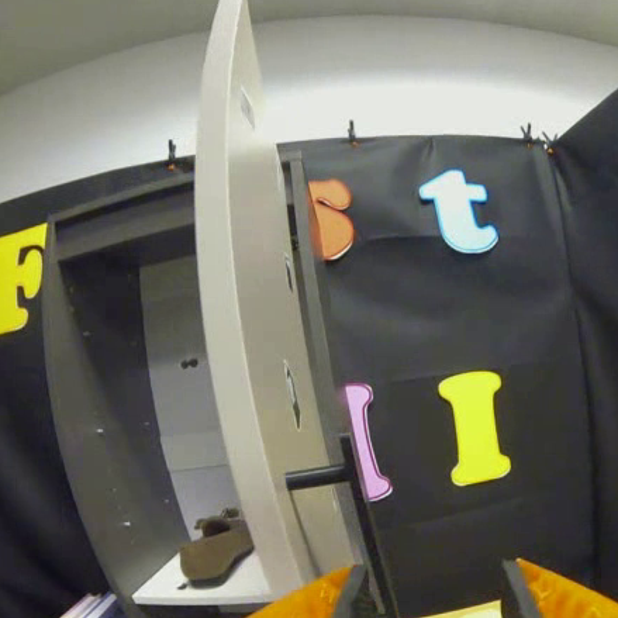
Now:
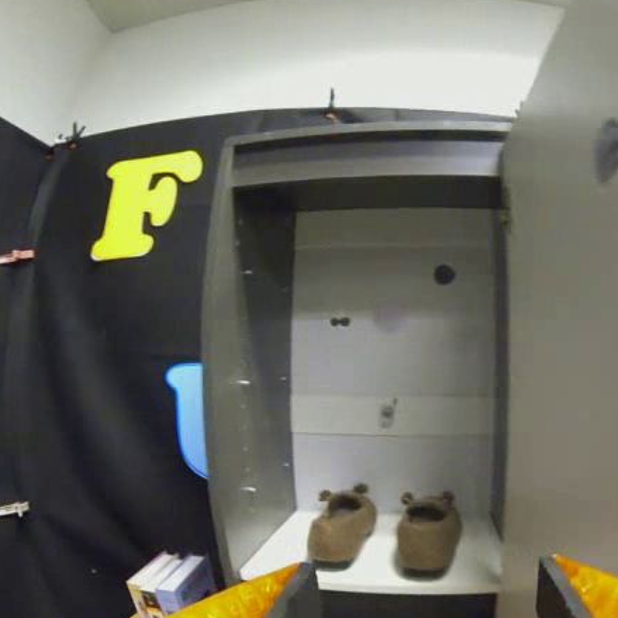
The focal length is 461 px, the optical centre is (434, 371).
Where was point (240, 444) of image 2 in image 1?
[107, 486]
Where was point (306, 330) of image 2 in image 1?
[162, 376]
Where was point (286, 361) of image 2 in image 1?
[149, 407]
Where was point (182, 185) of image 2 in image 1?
[45, 252]
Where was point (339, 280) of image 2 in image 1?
[183, 326]
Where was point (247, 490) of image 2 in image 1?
[123, 526]
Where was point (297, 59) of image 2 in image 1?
[139, 110]
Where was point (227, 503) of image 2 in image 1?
[105, 539]
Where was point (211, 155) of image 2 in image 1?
[67, 219]
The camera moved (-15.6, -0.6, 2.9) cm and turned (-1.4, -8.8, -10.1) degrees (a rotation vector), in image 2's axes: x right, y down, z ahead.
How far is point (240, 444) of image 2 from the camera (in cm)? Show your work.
Same point in image 1: (107, 486)
Lens distortion: too large to triangulate
Depth by eye ≈ 57.7 cm
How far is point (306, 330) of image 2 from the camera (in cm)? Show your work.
Same point in image 1: (162, 376)
Lens distortion: too large to triangulate
Depth by eye ≈ 79.1 cm
